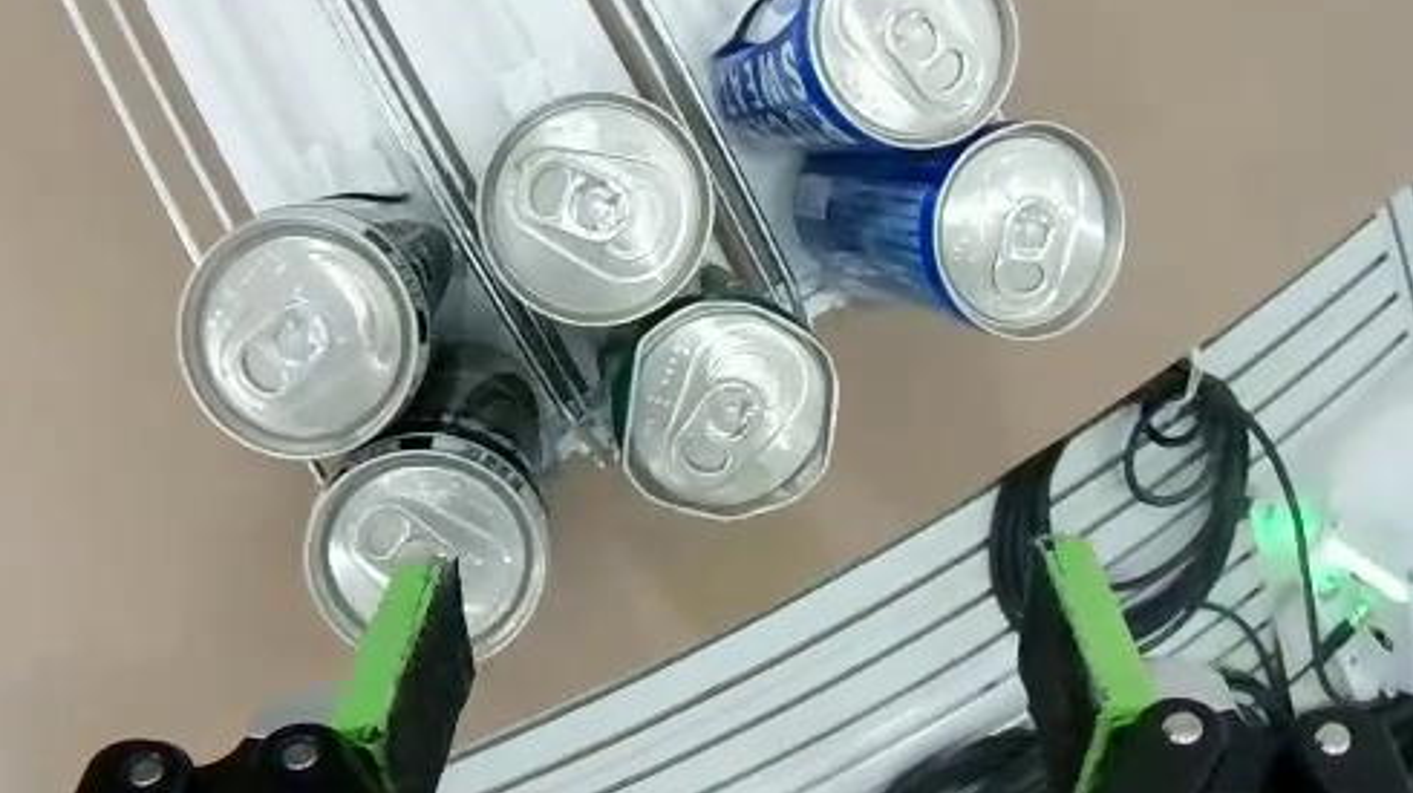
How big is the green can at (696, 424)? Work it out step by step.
Actual size ≈ 5.1 cm
Edges: (629, 474), (814, 337)
Size in the image = √((814 − 629)² + (474 − 337)²) = 230 px
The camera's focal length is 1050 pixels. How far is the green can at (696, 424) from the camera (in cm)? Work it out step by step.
Distance = focal length × actual size / size in the image = 1050 × 5.1 / 230 = 23.3 cm
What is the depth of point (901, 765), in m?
0.546
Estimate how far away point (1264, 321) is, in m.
0.525
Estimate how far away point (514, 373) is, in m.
0.356
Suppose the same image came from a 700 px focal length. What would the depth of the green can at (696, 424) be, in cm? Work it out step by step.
Distance = focal length × actual size / size in the image = 700 × 5.1 / 230 = 15.5 cm
